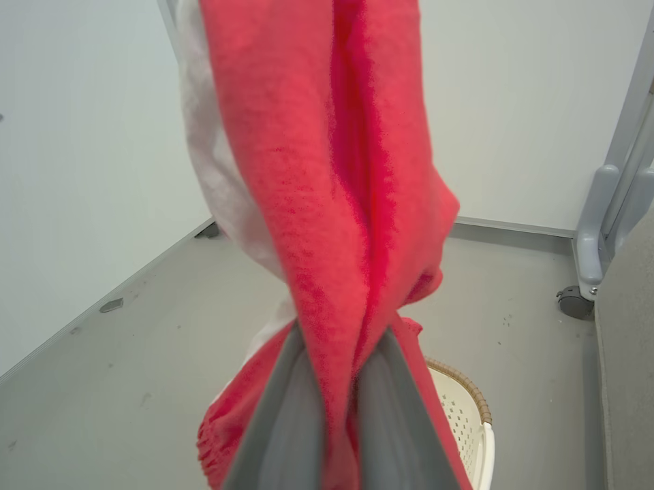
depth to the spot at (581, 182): 67 centimetres
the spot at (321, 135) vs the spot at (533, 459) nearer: the spot at (321, 135)
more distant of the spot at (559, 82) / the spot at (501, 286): the spot at (501, 286)
